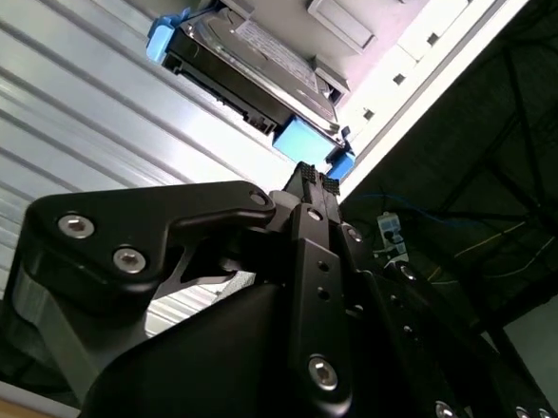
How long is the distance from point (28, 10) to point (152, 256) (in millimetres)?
341

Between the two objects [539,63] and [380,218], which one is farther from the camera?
[380,218]

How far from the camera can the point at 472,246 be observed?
4.591 ft

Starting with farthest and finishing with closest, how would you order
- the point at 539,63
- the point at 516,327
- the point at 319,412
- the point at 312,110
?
1. the point at 516,327
2. the point at 539,63
3. the point at 312,110
4. the point at 319,412

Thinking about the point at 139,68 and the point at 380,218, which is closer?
the point at 139,68

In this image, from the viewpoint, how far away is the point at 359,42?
29.8 cm

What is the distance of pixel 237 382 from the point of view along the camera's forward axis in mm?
64

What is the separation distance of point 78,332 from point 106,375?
1.4cm

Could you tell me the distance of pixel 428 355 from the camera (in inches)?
3.12

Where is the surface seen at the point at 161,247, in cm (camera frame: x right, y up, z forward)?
(-2.4, -0.8, 7.8)

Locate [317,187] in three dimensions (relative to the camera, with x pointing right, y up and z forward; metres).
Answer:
(0.016, 0.009, 0.151)

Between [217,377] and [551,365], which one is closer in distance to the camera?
[217,377]

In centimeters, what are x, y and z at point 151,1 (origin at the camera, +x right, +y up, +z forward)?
(-10.1, 16.6, 30.1)

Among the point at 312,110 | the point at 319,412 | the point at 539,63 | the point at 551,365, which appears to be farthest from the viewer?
the point at 551,365

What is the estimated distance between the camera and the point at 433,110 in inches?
45.33

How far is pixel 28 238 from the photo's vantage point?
6.9 centimetres

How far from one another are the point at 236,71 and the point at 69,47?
0.225m

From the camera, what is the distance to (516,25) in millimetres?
1028

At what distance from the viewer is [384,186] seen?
4.265 feet

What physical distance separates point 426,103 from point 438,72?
0.027 m

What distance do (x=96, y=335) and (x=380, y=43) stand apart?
1.008 feet

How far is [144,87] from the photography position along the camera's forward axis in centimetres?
33.9

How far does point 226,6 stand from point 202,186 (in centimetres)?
20.9
